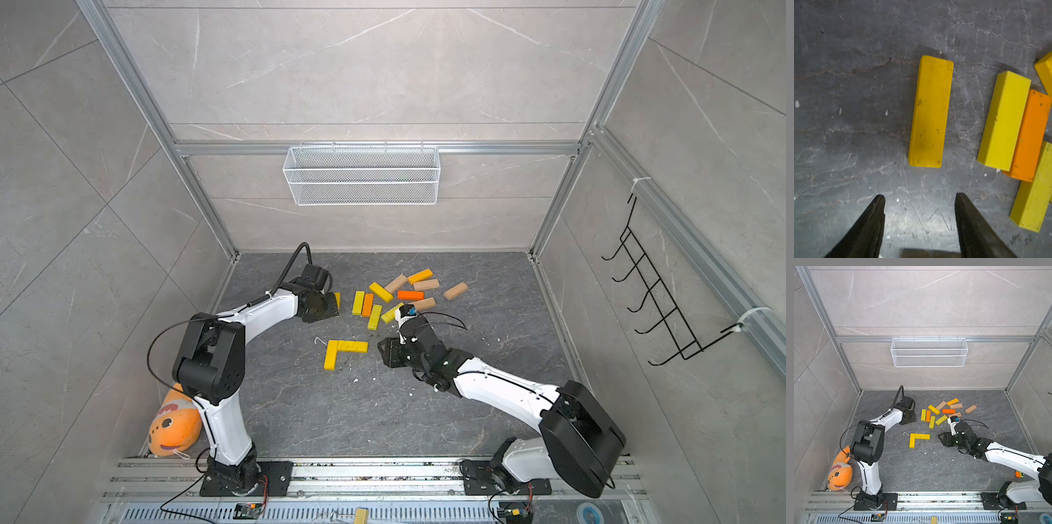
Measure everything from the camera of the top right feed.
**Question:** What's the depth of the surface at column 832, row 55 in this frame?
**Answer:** Approximately 0.120 meters.

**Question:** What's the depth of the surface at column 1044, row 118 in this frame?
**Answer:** Approximately 0.153 meters.

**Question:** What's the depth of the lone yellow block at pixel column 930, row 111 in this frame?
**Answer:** Approximately 0.126 meters.

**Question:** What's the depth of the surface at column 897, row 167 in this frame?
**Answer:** Approximately 0.139 meters.

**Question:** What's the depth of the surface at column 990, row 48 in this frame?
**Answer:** Approximately 0.149 meters.

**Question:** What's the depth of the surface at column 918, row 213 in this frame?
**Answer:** Approximately 0.146 meters.

